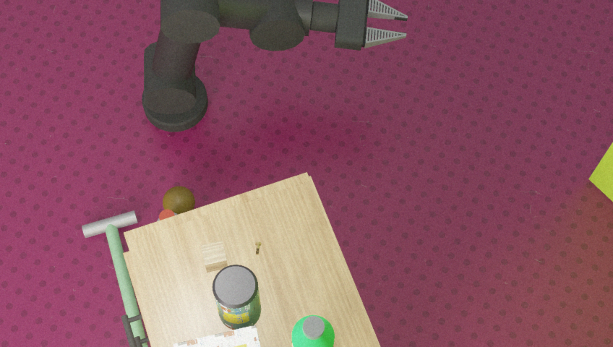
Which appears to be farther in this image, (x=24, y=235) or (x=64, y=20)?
(x=64, y=20)

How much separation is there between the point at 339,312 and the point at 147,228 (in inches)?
13.33

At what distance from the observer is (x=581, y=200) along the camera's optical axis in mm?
1971

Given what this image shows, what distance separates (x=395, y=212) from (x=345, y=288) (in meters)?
0.516

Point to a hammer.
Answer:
(119, 262)

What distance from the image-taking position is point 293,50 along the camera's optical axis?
212.7 cm

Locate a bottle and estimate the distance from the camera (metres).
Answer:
(313,332), 1.278 metres

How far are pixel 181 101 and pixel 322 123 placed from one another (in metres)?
0.317

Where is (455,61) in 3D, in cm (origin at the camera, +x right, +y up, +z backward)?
(33.8, 25.5, -211.8)

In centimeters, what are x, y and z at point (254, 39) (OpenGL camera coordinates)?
(-10.1, 26.3, -182.9)

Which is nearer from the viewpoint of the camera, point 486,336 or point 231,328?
point 231,328

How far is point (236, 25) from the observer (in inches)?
69.96

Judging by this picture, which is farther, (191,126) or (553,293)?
(191,126)

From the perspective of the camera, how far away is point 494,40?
214.3 cm

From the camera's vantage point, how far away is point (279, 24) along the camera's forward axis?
1789 millimetres

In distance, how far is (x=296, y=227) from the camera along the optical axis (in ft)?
4.951

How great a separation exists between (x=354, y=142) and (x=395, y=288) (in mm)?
340

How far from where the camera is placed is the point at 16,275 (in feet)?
6.206

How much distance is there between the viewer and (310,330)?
1.280 m
